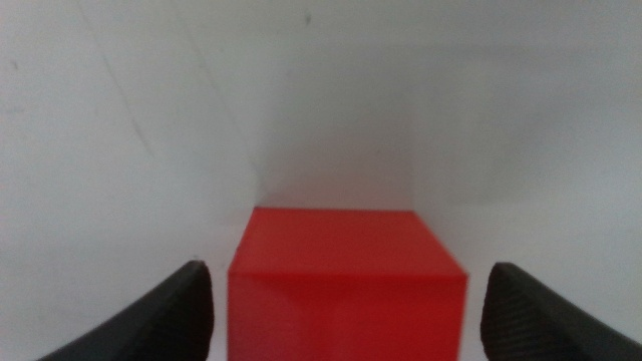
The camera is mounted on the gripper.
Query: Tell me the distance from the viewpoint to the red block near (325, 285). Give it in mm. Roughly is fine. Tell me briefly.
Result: The depth of the red block near (325, 285) is 98 mm.
